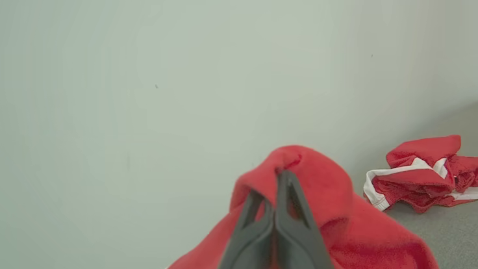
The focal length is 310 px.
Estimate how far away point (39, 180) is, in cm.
45.8
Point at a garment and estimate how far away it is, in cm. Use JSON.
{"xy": [431, 177], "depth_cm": 47.1}
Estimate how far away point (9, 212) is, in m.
0.443
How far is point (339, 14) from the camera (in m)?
0.718
